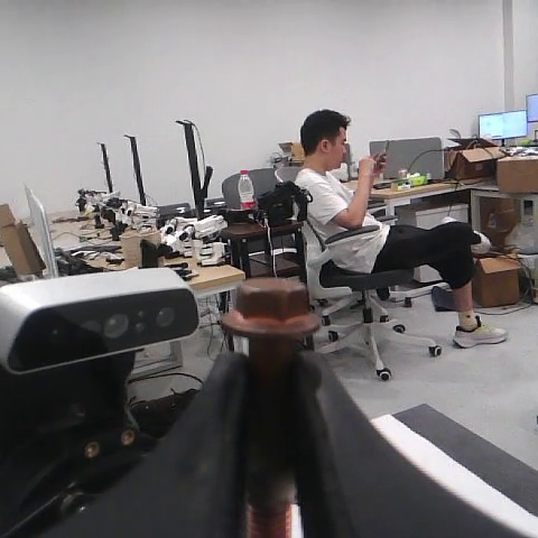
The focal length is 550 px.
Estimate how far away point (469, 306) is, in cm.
289.3
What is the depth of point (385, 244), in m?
2.61
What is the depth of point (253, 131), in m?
4.76
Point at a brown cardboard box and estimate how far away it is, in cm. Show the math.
Pixel: (495, 285)
Edges: (497, 258), (497, 305)
Size in the image = 305 - 258 = 47 px
Real size ~ 28.4 cm
Distance = focal length * real size / size in the image = 550 * 28.4 / 47 = 332.3 cm
